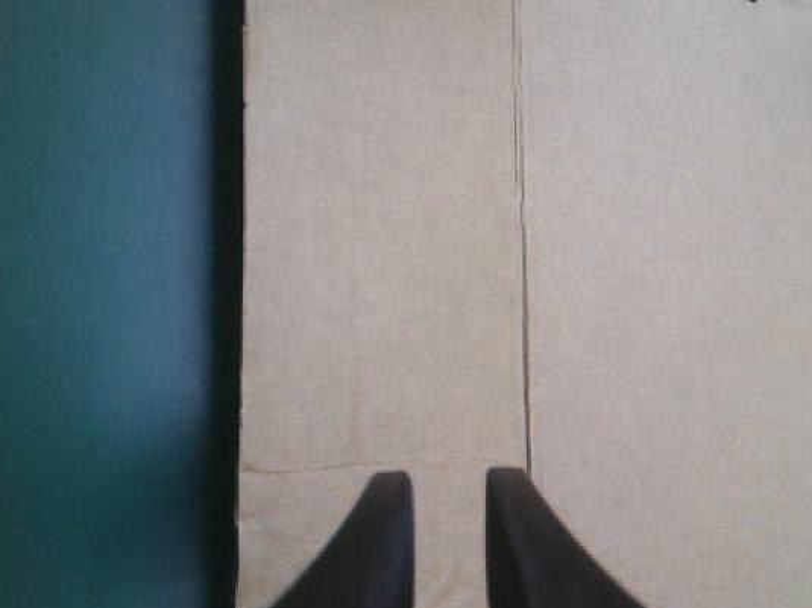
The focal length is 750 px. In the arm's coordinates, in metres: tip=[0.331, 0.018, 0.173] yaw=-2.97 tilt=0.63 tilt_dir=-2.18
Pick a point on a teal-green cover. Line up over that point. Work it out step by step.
Teal-green cover: pixel (103, 128)
Spot straight below the gripper: (294, 470)
Error right in the picture ~ -0.046 m
Error up in the picture ~ 0.087 m
Picture right, in the arm's axes = (cos(yaw), sin(yaw)) = (cos(-2.97), sin(-2.97)) = (-0.985, -0.171)
Picture up, in the arm's axes = (-sin(yaw), cos(yaw)) = (0.171, -0.985)
Move = error right * picture right + error up * picture up = -0.046 * (-0.985, -0.171) + 0.087 * (0.171, -0.985) = (0.060, -0.078) m
Goal = tip + move = (0.331, 0.018) + (0.060, -0.078) = (0.391, -0.060) m
Distance to move = sqrt(0.060**2 + (-0.078)**2) = 0.098 m
Lined up before the move (within 0.02 m)? 0.098 >= 0.02, so no
